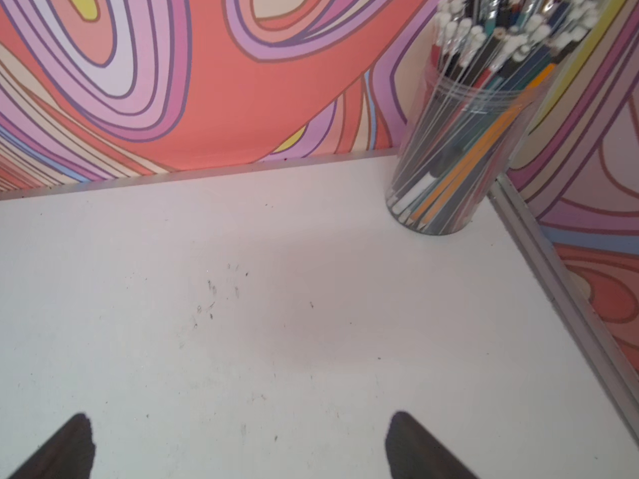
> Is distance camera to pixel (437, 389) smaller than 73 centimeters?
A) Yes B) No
A
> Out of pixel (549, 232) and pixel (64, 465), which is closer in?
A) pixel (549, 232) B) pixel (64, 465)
B
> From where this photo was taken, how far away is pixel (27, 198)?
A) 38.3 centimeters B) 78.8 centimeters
A
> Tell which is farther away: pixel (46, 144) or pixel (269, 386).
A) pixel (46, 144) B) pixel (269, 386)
A
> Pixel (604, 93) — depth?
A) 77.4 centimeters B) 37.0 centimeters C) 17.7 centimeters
B
